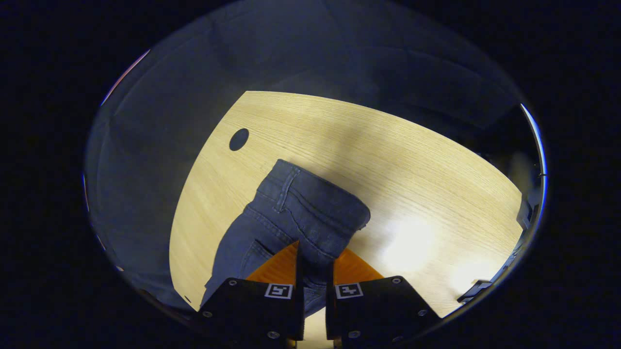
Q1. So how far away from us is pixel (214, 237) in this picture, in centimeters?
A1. about 24.3 cm

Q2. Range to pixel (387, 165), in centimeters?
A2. about 18.5 cm

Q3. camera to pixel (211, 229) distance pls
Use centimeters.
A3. about 25.1 cm

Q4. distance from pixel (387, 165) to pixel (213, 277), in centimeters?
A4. about 35.9 cm

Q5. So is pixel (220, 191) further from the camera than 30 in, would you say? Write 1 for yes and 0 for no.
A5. 0

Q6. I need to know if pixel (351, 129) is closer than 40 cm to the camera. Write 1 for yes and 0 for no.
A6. 1

